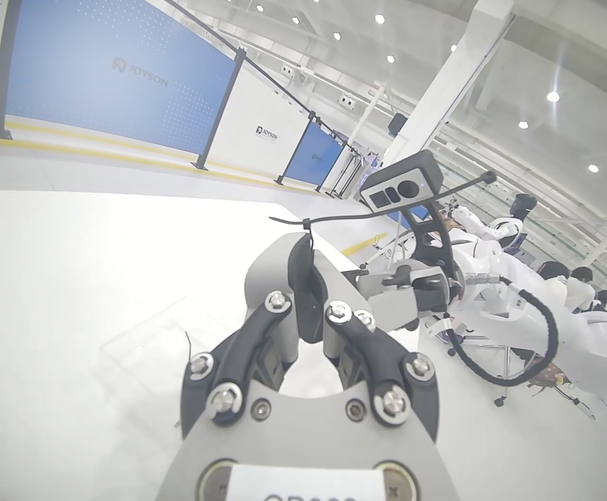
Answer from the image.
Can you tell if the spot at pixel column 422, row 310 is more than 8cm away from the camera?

yes

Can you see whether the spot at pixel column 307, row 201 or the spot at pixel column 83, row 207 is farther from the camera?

spot at pixel column 307, row 201

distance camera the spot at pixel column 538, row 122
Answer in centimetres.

351.4

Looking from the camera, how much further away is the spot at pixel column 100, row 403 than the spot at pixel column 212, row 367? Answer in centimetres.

9.6

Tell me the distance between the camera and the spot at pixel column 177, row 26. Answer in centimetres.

144.1

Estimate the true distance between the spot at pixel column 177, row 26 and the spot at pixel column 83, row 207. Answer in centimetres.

194.6

